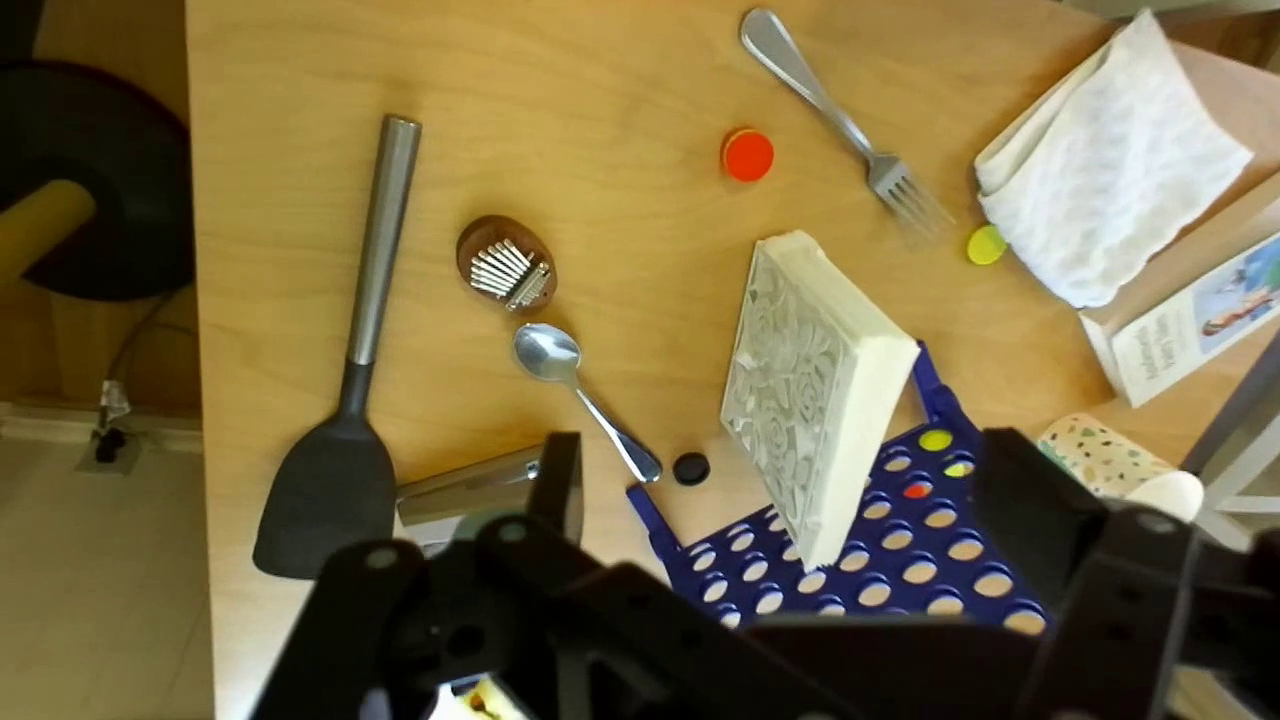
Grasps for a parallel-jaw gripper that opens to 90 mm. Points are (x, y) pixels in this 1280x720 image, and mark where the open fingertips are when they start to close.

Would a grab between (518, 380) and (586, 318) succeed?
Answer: Yes

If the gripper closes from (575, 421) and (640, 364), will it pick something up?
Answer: No

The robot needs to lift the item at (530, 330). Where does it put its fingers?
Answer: [[506, 379], [600, 327]]

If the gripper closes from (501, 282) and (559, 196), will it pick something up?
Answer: No

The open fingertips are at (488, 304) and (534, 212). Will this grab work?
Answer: Yes

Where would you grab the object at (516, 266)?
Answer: [[483, 301], [536, 214]]

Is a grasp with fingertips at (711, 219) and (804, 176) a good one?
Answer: No

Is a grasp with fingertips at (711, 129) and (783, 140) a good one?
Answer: Yes

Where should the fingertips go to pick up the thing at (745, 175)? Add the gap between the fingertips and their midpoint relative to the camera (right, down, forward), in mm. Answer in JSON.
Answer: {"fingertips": [[717, 183], [770, 118]], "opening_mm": 53, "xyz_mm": [66, -141, 487]}

